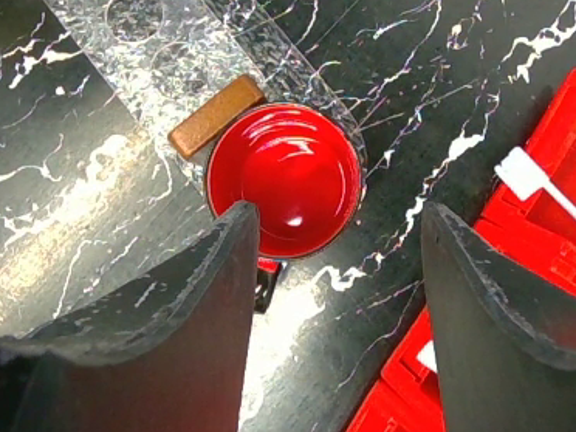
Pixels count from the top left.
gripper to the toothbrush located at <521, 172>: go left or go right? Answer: right
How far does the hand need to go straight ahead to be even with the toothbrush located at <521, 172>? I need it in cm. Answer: 14.5cm
